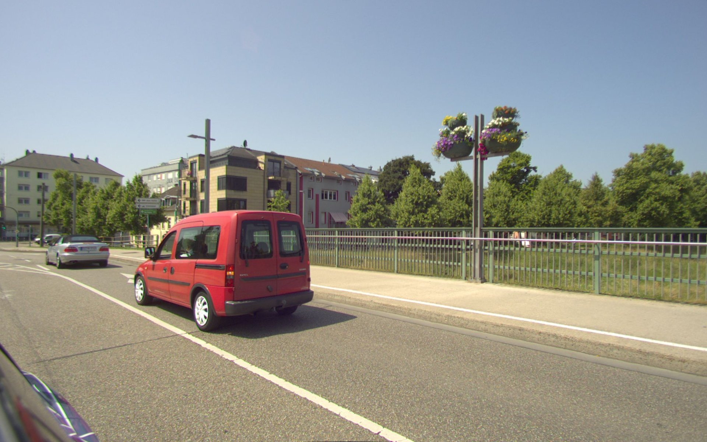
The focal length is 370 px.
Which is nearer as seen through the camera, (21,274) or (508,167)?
(21,274)

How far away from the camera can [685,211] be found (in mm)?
56035

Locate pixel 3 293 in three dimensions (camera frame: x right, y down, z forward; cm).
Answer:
(-825, 172, 880)

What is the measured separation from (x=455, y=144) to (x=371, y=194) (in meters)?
30.2

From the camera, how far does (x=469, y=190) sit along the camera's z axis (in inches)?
1520

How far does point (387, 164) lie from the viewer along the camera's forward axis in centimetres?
5240

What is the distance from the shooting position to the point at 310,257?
5150 millimetres

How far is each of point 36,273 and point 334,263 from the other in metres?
13.8

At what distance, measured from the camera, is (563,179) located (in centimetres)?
6108

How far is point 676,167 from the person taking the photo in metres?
58.1

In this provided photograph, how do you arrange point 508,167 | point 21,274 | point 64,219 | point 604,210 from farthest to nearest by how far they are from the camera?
point 508,167 → point 604,210 → point 64,219 → point 21,274

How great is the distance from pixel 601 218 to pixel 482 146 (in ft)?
179

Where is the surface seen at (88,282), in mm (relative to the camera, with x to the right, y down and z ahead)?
(-7604, 1794, 10759)

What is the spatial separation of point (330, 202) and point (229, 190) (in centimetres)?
1664

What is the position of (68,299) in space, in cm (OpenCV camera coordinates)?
(-603, 167, 791)

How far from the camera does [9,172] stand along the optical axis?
78.0 m

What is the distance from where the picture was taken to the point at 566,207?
44.1 meters

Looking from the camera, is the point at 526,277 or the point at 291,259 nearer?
the point at 291,259

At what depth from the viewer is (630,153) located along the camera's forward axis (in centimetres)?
6158

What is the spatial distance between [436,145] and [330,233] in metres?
5.34

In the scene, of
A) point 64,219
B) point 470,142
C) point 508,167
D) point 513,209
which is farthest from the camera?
point 508,167

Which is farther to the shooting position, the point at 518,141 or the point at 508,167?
the point at 508,167

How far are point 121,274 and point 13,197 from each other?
91170 millimetres
